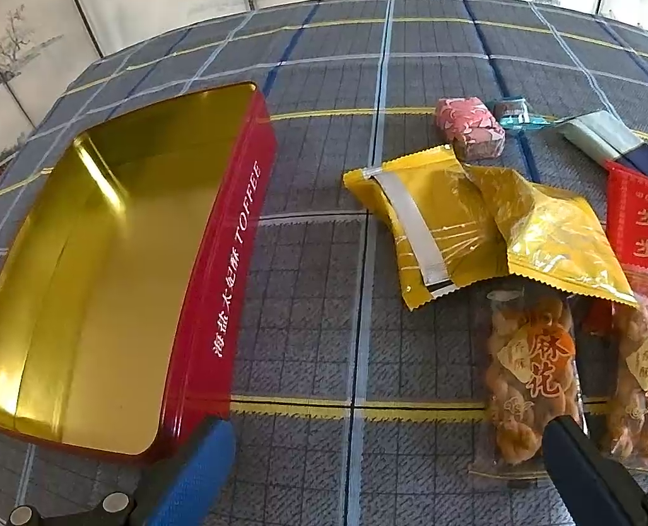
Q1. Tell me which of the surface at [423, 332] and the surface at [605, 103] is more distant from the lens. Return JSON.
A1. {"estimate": "surface at [605, 103]"}

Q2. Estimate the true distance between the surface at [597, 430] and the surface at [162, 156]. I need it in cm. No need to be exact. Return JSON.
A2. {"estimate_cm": 35}

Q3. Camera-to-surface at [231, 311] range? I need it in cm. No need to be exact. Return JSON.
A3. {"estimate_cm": 18}

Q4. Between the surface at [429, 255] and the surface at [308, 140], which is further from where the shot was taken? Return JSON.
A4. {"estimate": "surface at [308, 140]"}

